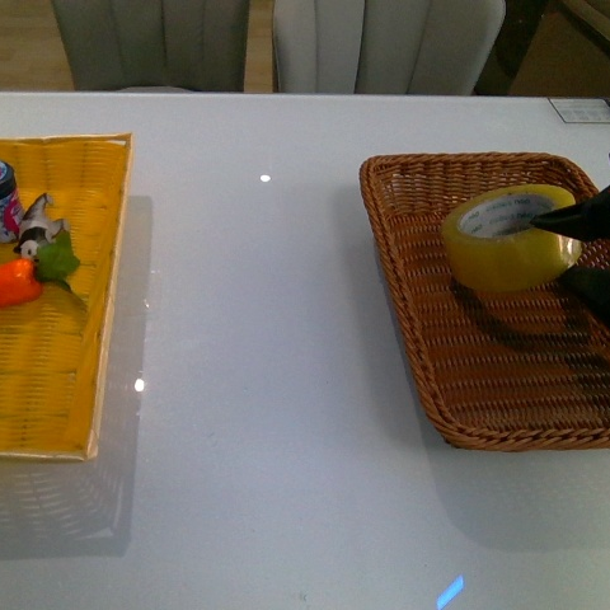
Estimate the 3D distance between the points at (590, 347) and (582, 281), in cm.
7.8
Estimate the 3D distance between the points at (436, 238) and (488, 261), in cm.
12.6
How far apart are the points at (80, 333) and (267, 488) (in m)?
0.224
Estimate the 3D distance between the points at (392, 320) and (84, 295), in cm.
29.5
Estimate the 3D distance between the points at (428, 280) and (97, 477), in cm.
37.4
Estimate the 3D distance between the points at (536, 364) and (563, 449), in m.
0.125
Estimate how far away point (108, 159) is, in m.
0.603
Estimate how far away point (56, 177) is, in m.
0.607
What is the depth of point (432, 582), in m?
0.378
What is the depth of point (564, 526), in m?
0.389
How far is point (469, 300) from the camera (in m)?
0.501
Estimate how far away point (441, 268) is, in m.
0.528
